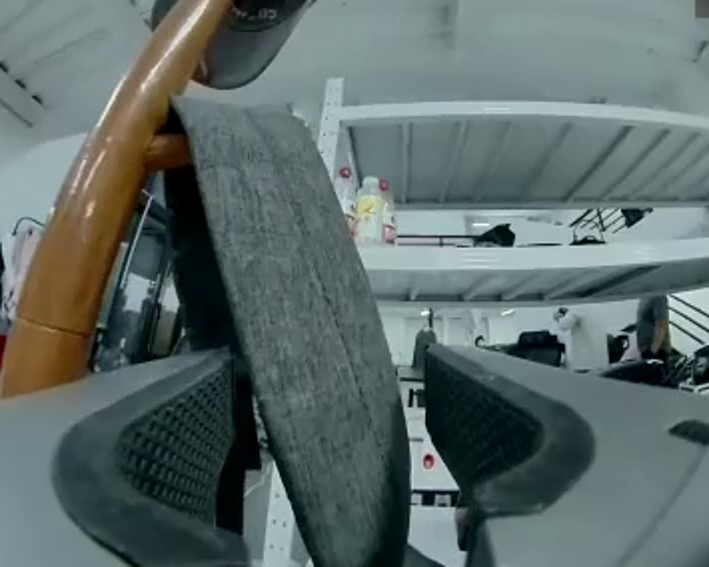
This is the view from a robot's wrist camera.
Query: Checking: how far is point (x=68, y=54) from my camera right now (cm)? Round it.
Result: 128 cm
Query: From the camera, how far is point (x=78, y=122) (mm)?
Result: 1954 mm
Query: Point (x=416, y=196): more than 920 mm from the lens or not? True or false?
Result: True
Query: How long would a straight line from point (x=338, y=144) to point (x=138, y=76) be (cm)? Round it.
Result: 71 cm
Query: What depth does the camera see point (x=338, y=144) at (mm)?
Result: 743 mm
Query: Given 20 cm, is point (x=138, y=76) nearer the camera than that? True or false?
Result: True
